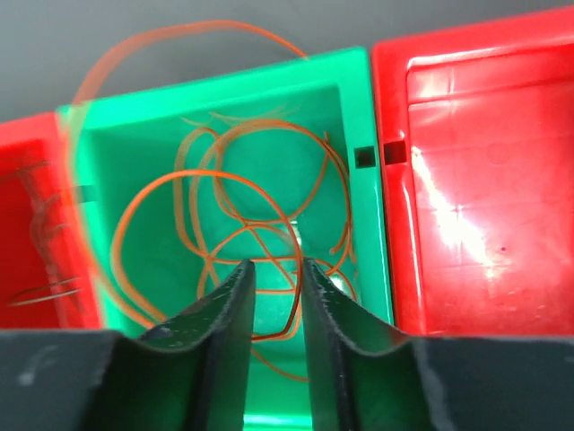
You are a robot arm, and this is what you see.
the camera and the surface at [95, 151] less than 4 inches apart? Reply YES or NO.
NO
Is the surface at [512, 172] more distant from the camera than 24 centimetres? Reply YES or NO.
NO
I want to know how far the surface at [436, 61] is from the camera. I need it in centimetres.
11 centimetres
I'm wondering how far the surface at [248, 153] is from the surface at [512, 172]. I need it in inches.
6 inches
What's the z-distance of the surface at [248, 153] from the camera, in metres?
0.21 metres
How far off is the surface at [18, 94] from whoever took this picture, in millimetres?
244 millimetres
